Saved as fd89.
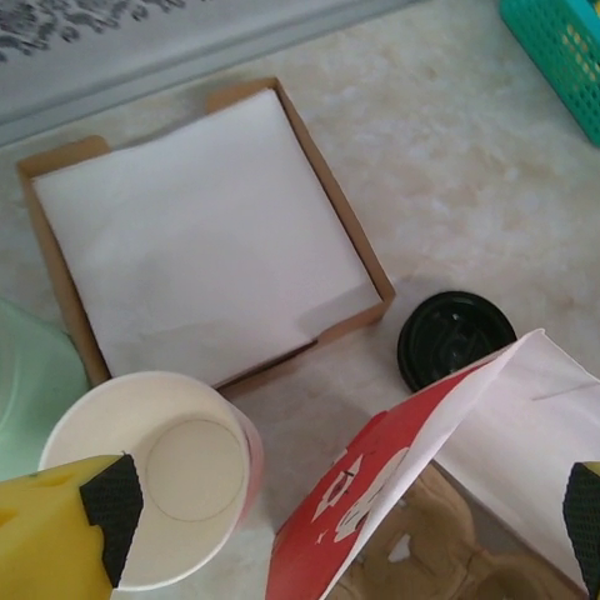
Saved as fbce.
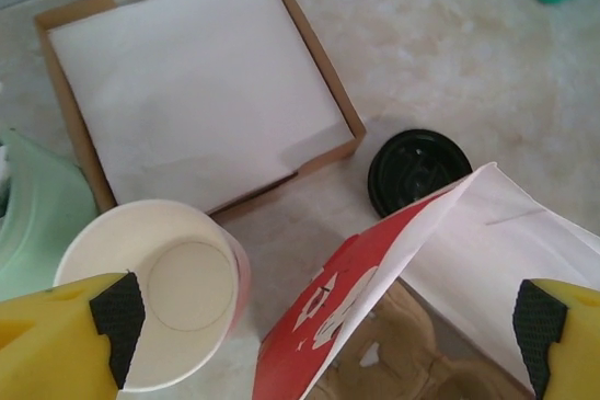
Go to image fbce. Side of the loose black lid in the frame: right.
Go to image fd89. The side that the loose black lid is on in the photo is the right.
